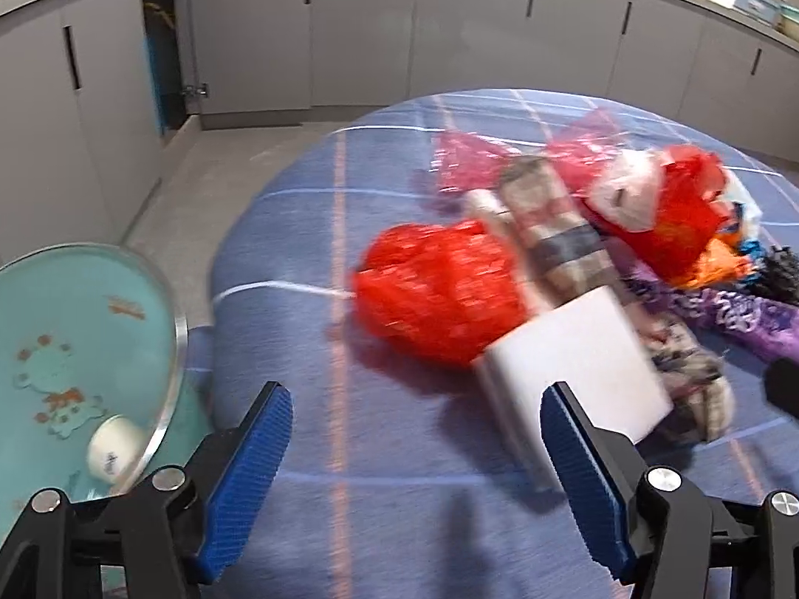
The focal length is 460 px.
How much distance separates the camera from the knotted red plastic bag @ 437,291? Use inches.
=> 7 in.
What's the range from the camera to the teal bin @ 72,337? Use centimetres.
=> Estimated at 28 cm.
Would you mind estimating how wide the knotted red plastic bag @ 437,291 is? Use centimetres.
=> About 6 cm, judging by the image.
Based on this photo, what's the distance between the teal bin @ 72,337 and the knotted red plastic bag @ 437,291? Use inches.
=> Close to 12 in.
